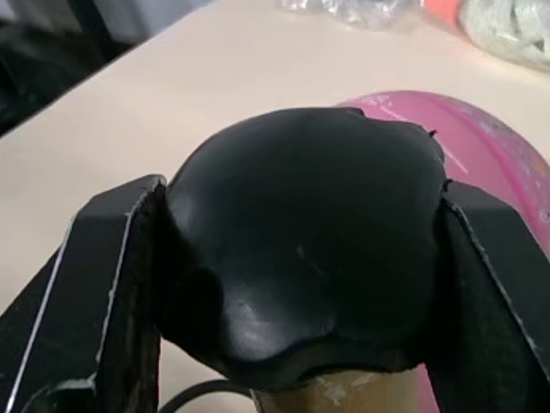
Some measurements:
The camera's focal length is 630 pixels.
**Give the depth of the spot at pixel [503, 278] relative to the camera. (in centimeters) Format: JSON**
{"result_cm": 7}

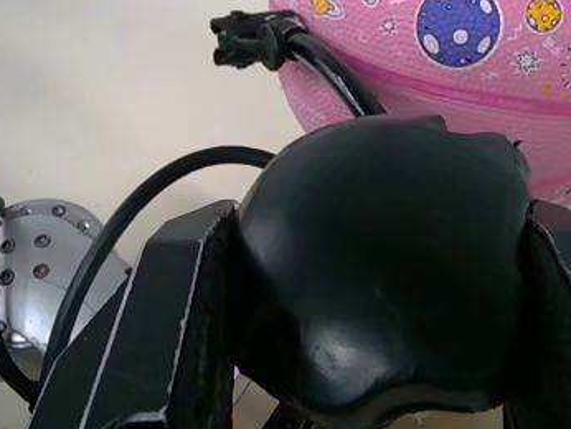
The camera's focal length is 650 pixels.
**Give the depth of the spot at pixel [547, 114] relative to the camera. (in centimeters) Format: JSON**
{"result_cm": 21}

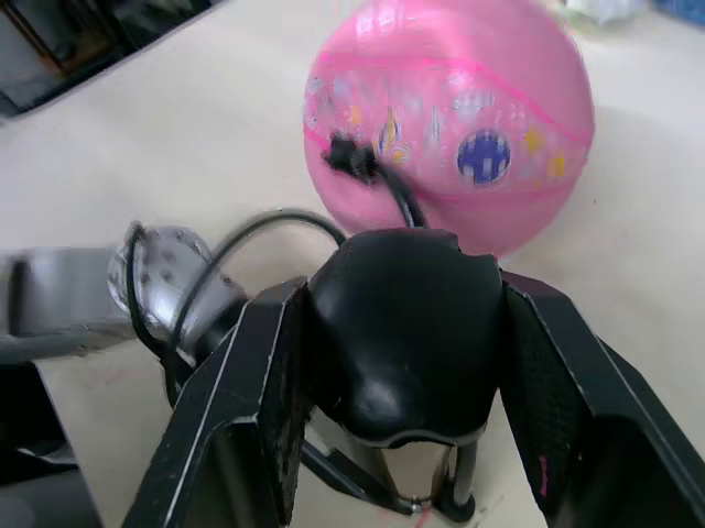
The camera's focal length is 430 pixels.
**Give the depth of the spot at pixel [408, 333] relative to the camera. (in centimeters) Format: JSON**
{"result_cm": 8}

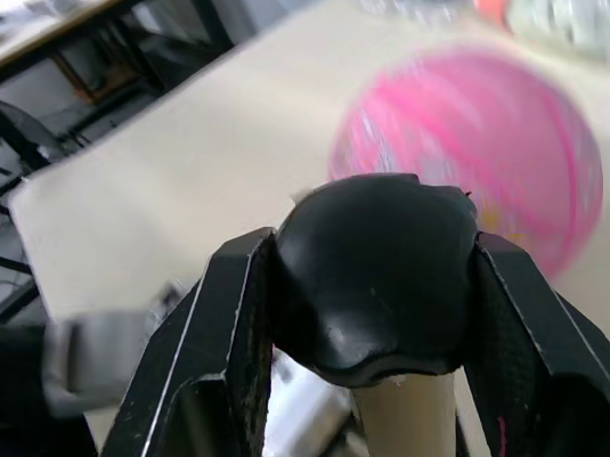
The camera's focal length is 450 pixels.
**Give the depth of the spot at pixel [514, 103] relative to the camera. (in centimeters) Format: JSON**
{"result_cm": 25}

